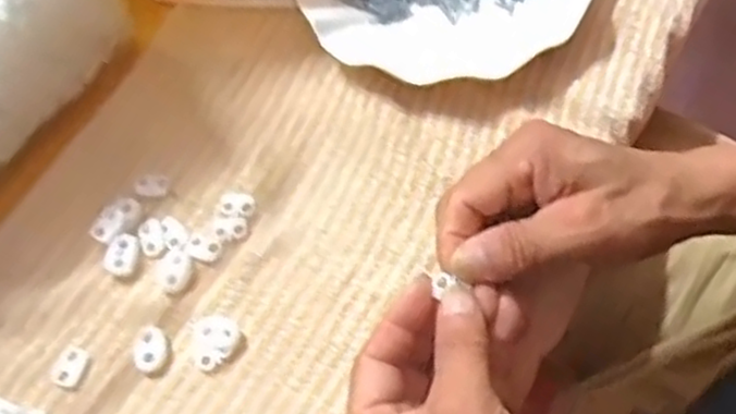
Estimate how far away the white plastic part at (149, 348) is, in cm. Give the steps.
Edge pixels: (150, 326), (150, 377)
Real size ≈ 2.5 cm
Size in pixels = 377 − 326 = 51 px
Focal length ≈ 770 px
Distance from the camera = focal length × real size ÷ size in pixels = 770 × 2.5 ÷ 51 = 37.7 cm
